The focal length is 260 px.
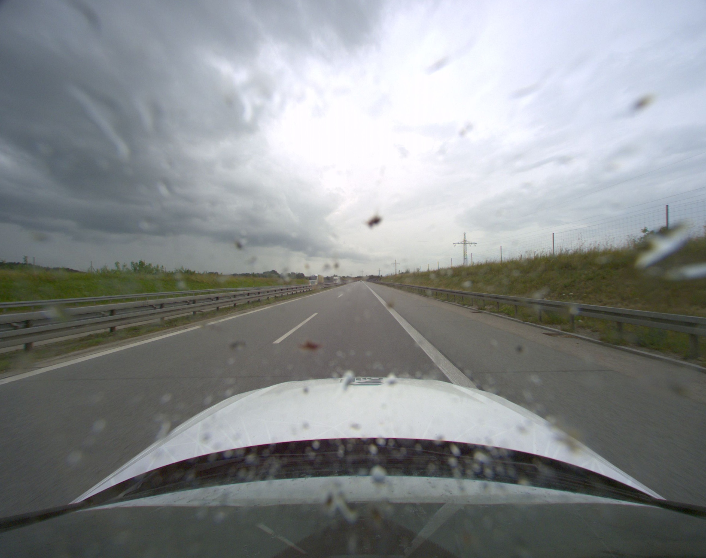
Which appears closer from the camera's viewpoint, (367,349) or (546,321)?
(367,349)

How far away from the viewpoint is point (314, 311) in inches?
534

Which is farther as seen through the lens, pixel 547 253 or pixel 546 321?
pixel 547 253

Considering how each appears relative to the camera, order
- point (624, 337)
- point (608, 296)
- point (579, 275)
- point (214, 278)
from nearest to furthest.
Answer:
1. point (624, 337)
2. point (608, 296)
3. point (579, 275)
4. point (214, 278)

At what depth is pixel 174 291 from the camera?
1291 inches

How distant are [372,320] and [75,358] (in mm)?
7852

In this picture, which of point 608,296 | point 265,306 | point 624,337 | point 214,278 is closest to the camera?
point 624,337

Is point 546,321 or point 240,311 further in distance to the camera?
point 240,311

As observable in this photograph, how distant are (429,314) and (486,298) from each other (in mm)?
3179

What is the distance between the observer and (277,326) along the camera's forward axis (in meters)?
9.12

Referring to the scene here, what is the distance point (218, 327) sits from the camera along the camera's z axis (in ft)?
30.3

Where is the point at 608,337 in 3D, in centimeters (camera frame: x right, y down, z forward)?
(574, 135, 604)

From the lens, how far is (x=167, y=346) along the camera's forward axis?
6520mm

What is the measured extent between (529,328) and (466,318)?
7.10ft

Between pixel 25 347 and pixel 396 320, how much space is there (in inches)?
413

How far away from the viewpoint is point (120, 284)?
2651 centimetres

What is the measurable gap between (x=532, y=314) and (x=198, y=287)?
42.5m

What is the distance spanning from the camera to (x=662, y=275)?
25.5ft

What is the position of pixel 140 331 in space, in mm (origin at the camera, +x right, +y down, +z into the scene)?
(-7119, 1731, 8641)

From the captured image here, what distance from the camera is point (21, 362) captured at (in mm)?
5266

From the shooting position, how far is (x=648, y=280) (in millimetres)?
7852

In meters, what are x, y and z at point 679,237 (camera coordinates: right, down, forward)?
(10.44, -1.28, 8.58)

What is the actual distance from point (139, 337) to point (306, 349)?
218 inches
